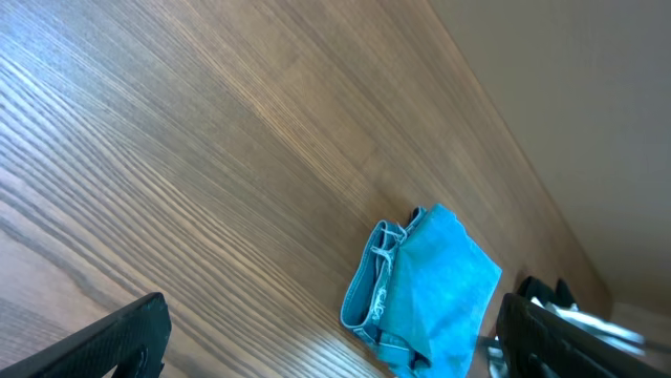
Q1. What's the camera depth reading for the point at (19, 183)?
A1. That's 277 mm.

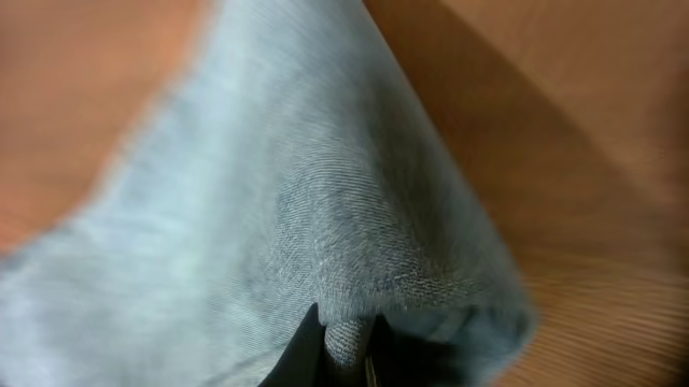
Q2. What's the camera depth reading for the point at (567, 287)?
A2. That's 125 mm.

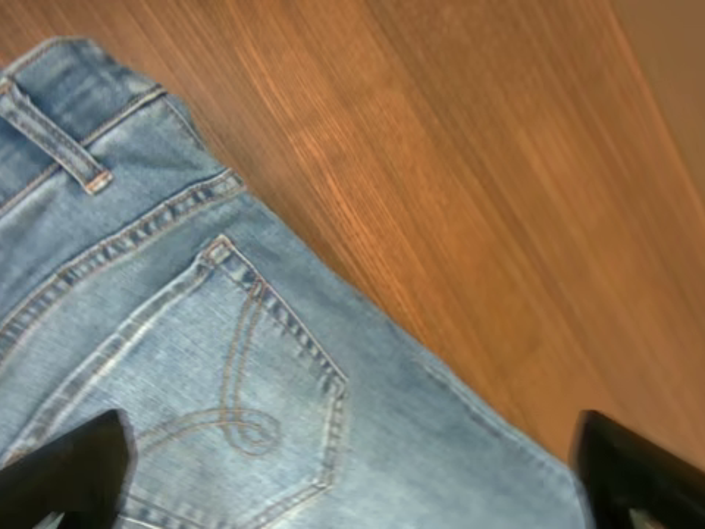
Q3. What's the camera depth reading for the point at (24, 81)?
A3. That's 243 mm.

